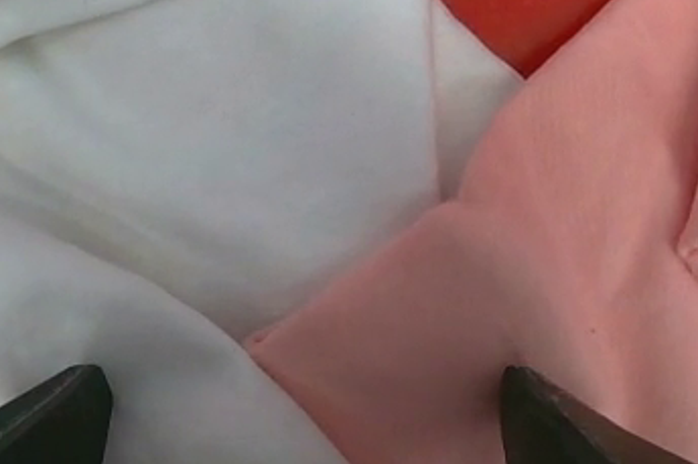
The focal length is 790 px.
Would turning the camera left swing it toward or away from the white cloth at (122, 189)?
=> toward
Would cropping away the right half of this picture keep the part of the white cloth at (122, 189) in view?
=> yes
